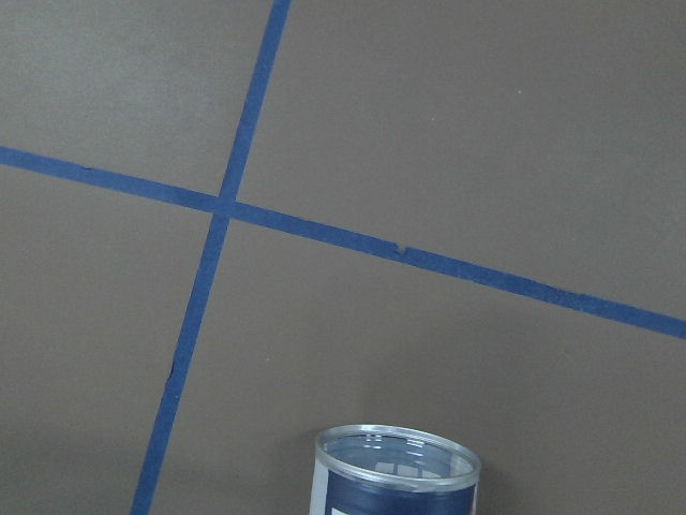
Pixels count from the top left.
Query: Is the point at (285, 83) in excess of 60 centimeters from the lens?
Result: nope
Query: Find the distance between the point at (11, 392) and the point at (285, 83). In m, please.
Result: 0.234 meters
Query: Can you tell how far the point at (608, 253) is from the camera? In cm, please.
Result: 27.8 centimeters
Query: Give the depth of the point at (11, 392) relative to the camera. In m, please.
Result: 0.279 meters
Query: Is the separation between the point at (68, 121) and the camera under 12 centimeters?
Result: nope
